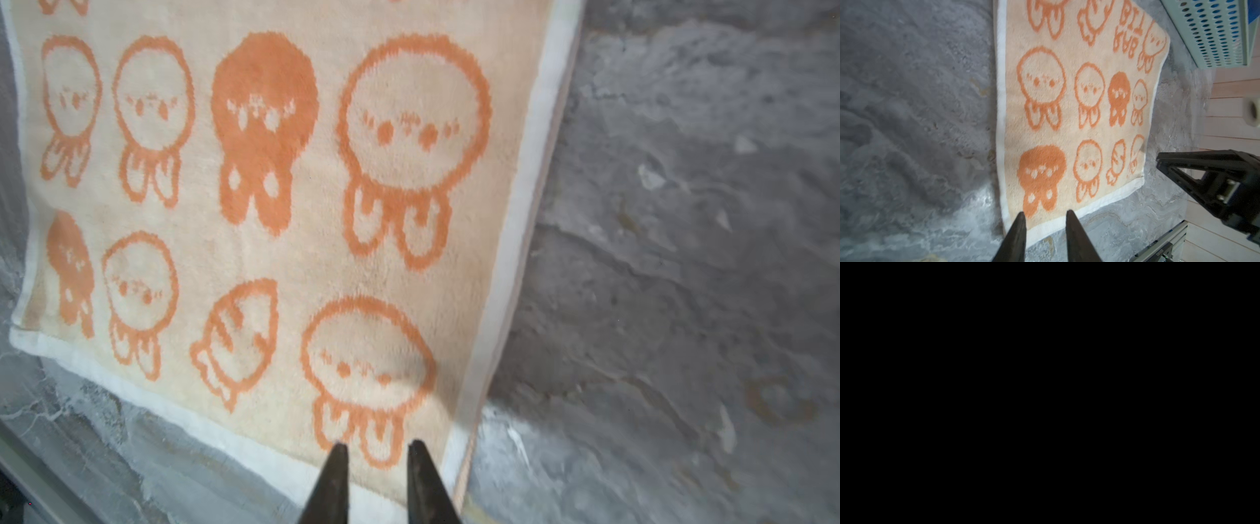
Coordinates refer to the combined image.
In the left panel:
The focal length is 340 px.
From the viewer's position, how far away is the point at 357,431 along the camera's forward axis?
12.6 centimetres

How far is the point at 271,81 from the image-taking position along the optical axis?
0.12 meters

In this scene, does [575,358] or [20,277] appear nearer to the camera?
[575,358]

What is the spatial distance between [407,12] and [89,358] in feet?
0.75

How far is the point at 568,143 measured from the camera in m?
0.10

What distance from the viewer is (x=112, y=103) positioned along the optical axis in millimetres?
136

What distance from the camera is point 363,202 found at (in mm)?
113

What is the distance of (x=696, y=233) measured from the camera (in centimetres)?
9.8

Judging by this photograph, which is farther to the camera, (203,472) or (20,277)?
(20,277)

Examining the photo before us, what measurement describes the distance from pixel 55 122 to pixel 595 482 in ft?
0.90

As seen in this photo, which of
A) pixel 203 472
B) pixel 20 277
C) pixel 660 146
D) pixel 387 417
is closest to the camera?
pixel 660 146

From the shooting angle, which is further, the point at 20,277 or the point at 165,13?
the point at 20,277

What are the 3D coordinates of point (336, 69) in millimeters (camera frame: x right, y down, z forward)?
(-28, -59, 109)

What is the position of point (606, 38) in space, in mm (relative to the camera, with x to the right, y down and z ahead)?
(48, -55, 97)

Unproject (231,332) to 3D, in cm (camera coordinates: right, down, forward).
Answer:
(-7.9, 2.7, 13.1)

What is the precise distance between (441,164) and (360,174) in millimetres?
27

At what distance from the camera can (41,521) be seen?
229mm

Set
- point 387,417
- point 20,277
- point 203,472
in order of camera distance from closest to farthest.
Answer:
point 387,417 → point 203,472 → point 20,277

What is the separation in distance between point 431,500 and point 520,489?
6.5cm

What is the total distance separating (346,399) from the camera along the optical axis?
4.89 inches

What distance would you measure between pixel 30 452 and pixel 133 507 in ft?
0.40

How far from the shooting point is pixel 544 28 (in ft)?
0.32

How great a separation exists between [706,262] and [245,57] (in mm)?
155
